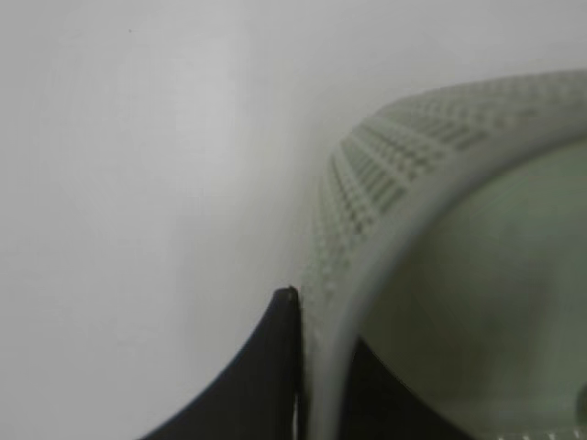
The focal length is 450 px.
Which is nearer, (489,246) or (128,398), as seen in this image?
(489,246)

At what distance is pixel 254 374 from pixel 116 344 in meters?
0.163

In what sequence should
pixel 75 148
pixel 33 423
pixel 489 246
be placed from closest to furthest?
pixel 489 246, pixel 75 148, pixel 33 423

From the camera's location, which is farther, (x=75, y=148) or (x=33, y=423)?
(x=33, y=423)

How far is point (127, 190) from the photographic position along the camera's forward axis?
19.8 cm

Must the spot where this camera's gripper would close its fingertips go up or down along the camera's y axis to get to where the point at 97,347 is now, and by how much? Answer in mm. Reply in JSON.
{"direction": "down", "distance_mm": 36}

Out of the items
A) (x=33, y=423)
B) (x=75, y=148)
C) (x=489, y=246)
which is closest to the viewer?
(x=489, y=246)

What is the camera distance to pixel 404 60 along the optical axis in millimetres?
195

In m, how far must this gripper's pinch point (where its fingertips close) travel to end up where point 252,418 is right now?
0.056

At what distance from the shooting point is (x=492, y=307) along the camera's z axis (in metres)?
0.171

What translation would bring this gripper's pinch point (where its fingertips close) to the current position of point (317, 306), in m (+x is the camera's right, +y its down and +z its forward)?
(0.003, -0.008, -0.017)

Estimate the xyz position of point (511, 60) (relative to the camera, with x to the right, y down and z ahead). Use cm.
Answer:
(9.5, -6.3, 20.0)

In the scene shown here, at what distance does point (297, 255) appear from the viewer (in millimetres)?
214

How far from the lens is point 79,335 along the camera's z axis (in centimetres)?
21.4

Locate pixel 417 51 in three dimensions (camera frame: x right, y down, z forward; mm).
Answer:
(53, -66, 194)

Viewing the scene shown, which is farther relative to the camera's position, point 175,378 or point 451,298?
point 175,378

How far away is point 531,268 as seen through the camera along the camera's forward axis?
0.550ft

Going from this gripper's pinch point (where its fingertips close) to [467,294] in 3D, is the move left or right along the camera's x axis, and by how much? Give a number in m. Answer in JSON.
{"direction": "right", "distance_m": 0.063}

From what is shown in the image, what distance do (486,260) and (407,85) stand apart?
8.2 centimetres

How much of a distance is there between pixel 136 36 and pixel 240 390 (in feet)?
0.513

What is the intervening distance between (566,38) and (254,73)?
138 mm

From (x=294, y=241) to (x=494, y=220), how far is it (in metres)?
0.087

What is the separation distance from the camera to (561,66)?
0.663ft

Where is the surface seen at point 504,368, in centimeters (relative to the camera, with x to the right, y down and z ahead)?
(8.2, 6.3, 17.6)

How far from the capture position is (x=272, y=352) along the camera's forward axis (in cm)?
8.6

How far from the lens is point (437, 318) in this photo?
0.567 ft

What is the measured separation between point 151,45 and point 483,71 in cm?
14.2
